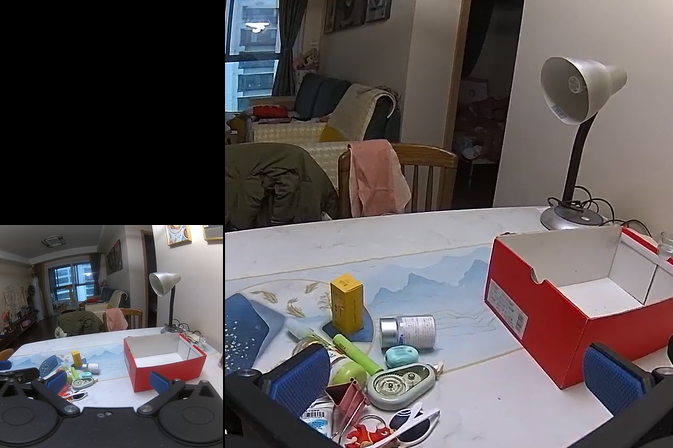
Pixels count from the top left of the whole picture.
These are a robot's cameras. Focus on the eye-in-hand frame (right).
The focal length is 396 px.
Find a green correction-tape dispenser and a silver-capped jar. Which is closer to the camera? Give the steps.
Green correction-tape dispenser: at (400, 384), depth ≈ 42.4 cm
Silver-capped jar: at (408, 331), depth ≈ 47.9 cm
Comparison: 42.4 < 47.9
Closer to the camera: green correction-tape dispenser
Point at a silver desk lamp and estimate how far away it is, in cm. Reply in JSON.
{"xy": [572, 113], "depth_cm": 74.3}
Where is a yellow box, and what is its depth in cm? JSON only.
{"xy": [346, 302], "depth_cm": 48.3}
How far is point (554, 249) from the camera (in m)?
0.64
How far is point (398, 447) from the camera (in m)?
0.36
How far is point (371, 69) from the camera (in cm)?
267.3
